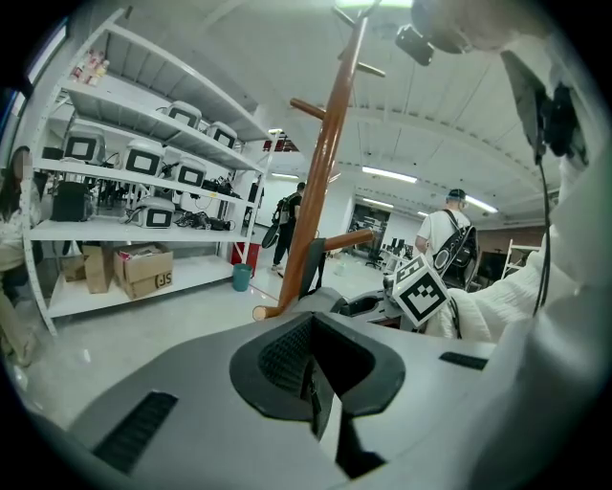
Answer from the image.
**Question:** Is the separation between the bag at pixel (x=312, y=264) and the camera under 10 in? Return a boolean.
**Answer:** True

